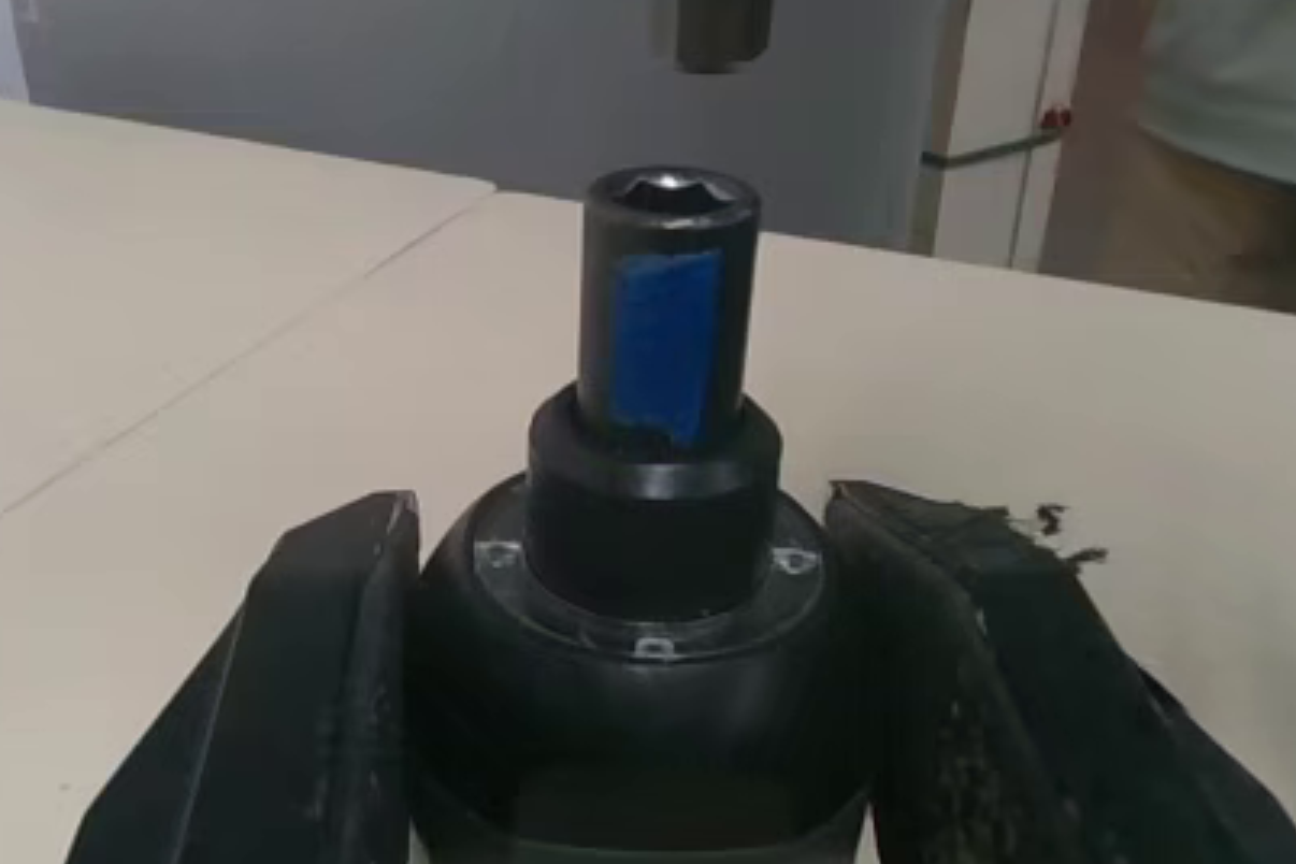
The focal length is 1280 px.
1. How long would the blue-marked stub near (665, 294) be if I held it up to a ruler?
1.1 centimeters
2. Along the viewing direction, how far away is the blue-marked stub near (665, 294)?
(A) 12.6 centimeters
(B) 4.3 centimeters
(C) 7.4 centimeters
C
